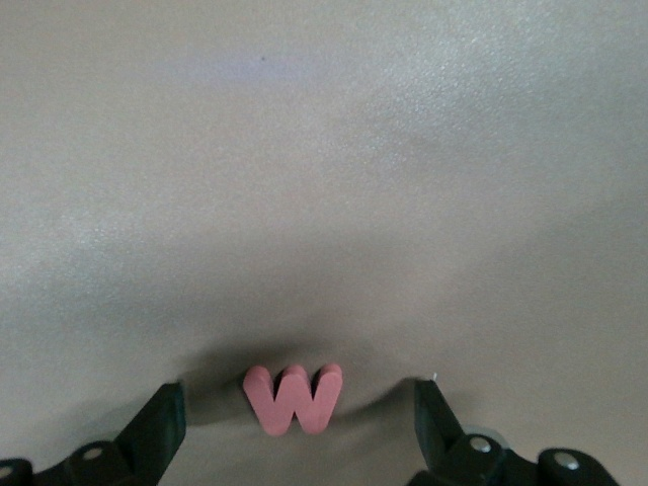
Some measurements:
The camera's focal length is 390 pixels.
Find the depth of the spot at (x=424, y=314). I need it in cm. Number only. 14.6
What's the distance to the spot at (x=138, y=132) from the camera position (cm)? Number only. 13.5
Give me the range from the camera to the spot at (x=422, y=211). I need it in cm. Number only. 14.1
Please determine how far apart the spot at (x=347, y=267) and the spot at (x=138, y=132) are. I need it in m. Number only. 0.088
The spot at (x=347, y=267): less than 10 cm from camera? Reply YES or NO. NO.
